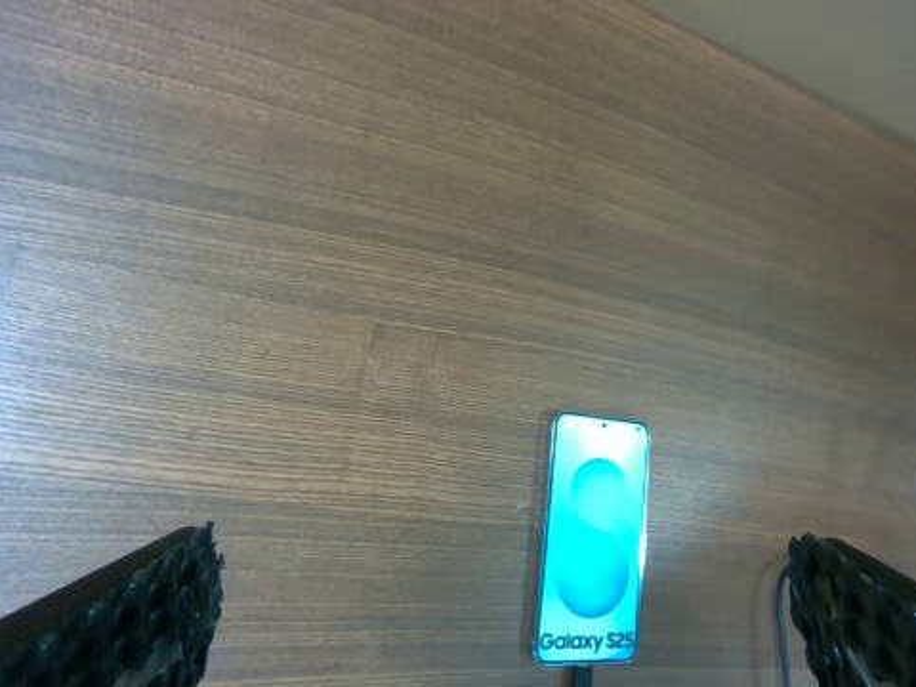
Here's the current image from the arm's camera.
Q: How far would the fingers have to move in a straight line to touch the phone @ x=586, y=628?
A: 30.5 cm.
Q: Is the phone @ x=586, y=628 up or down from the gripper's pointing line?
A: Down.
